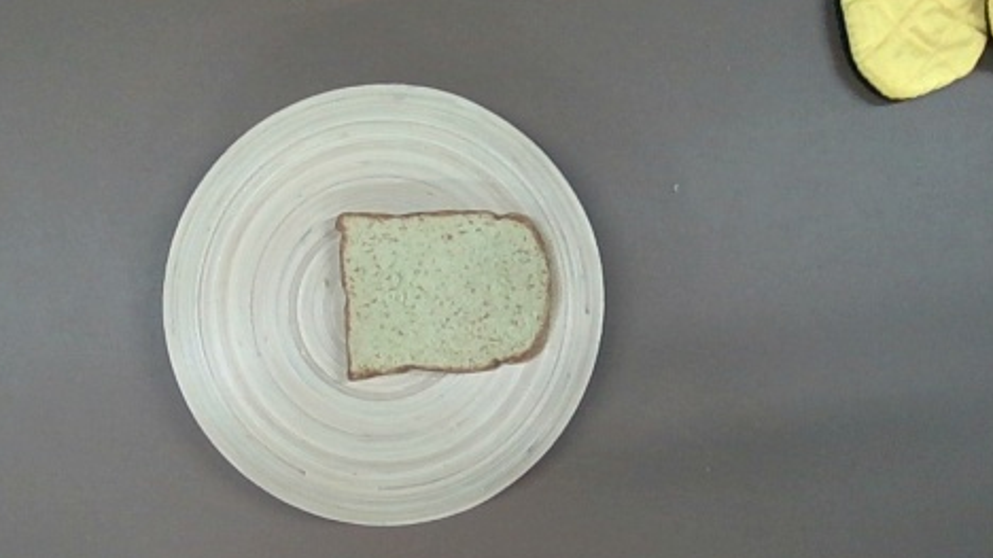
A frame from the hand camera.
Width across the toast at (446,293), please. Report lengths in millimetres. 142 millimetres.
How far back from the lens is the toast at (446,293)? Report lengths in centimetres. 56.5 centimetres.
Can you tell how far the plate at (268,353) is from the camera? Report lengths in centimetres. 59.2 centimetres.
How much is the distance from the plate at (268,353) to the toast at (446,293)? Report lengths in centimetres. 13.5 centimetres.
